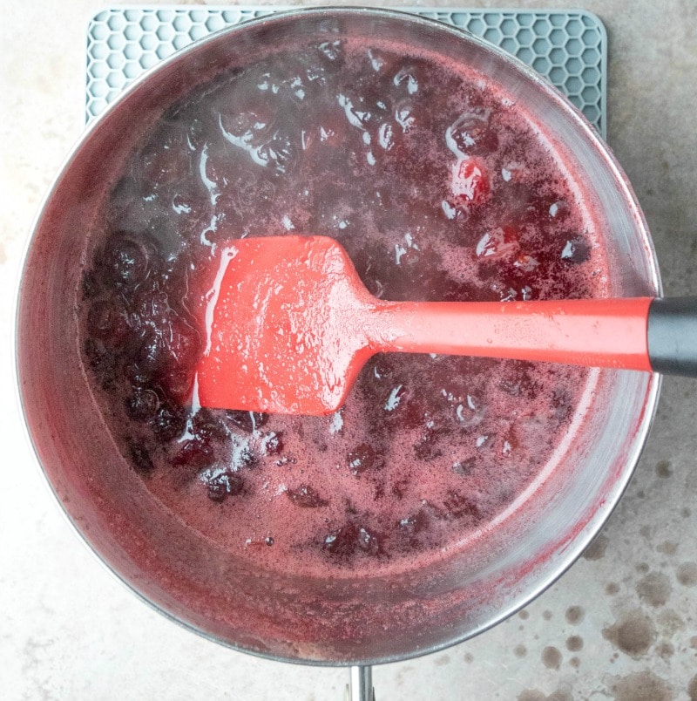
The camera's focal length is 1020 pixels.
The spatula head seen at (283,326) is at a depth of 13.2 in.
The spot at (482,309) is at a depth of 11.7 in.
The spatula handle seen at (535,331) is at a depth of 11.3 in.
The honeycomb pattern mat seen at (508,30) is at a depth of 14.1 in.
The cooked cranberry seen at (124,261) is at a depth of 13.3 in.
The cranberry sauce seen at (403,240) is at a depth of 13.2 in.
